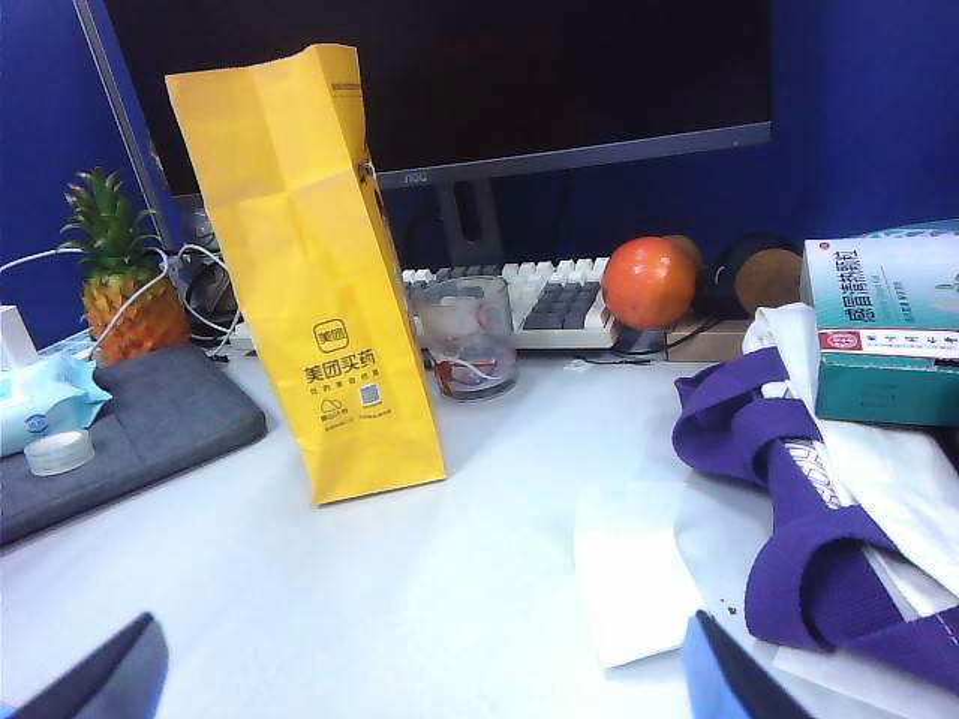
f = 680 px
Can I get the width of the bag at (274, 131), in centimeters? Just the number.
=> 9.8
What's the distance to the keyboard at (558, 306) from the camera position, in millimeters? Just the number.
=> 638
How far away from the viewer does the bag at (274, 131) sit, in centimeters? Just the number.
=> 38.3
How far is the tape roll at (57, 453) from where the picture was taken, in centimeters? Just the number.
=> 54.4
